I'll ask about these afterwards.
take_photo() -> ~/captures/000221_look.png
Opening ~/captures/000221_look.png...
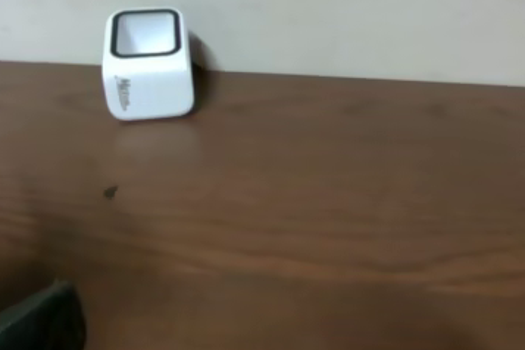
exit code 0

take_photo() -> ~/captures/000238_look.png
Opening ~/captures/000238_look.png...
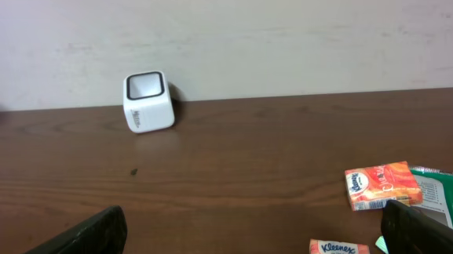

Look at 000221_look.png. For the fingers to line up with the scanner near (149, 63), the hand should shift 0.165 metres to the left.
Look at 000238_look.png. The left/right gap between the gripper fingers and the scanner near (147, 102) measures 0.193 metres to the left.
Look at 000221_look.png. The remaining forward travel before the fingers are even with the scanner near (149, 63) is 0.384 metres.
